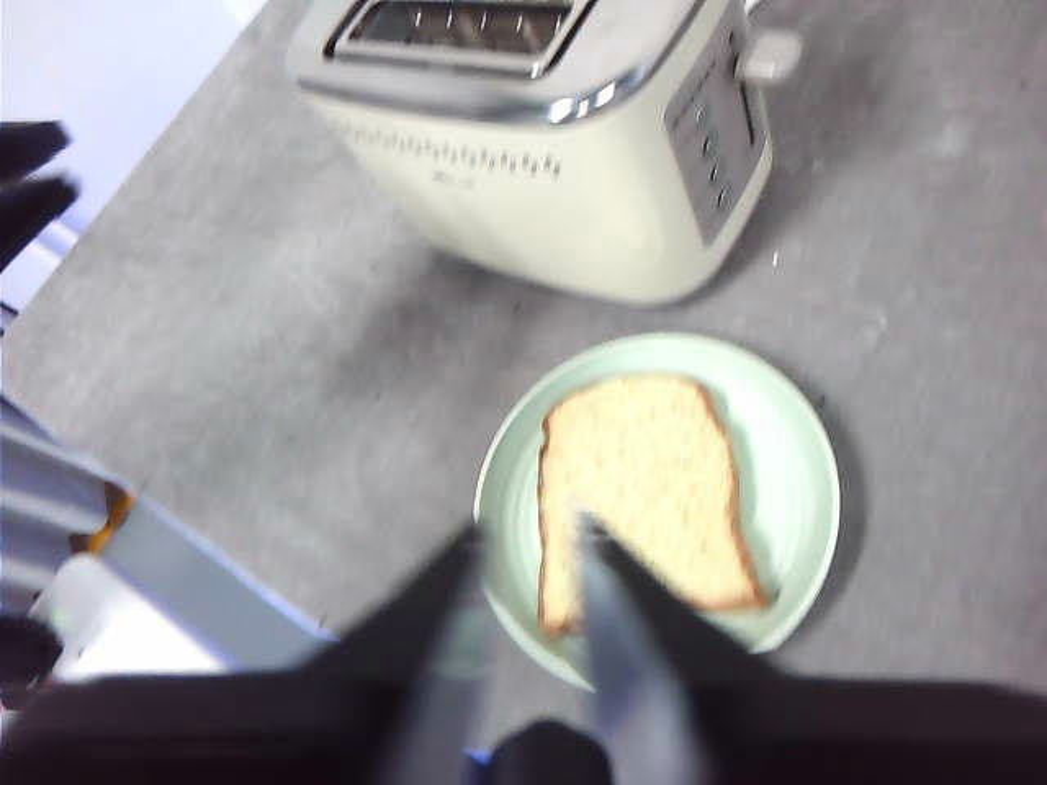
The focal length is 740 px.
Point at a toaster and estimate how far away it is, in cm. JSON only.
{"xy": [576, 146], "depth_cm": 34.7}
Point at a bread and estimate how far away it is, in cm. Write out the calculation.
Location: (638, 457)
Edges: (540, 512), (736, 484)
Size in the image = √((736 − 540)² + (512 − 484)²) = 198 px
True size ≈ 11.1 cm
Depth = focal length × true size / size in the image = 740 × 11.1 / 198 = 41.5 cm
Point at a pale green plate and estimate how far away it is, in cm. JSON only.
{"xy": [782, 453], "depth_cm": 40.1}
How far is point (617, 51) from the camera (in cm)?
33.1
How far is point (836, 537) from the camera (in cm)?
35.3
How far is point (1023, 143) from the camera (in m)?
0.434
